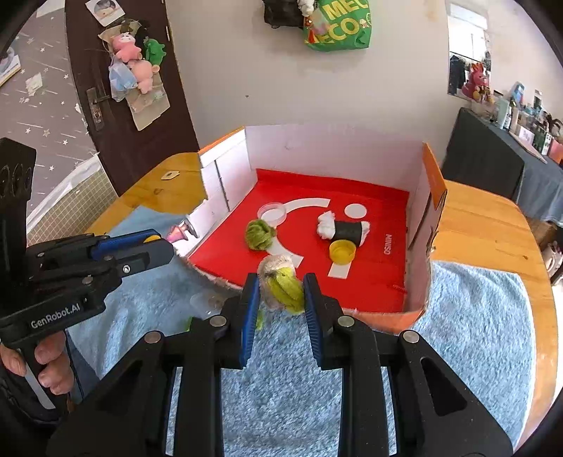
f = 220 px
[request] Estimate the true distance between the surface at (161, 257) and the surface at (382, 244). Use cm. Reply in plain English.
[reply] I get 23.9 centimetres.
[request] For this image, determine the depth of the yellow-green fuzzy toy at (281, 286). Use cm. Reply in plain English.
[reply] Somewhere near 11.1 centimetres.
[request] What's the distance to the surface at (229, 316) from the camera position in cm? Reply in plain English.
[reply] Estimated at 8.4 centimetres.
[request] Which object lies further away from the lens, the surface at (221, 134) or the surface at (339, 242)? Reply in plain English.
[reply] Farther: the surface at (221, 134)
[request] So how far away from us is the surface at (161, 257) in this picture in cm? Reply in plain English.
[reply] 13.5 centimetres from the camera.
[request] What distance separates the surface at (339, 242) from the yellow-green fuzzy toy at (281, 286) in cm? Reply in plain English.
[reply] roughly 15.5 centimetres
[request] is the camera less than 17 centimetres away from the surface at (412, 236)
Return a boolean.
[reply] false
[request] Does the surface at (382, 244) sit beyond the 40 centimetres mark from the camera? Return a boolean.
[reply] false
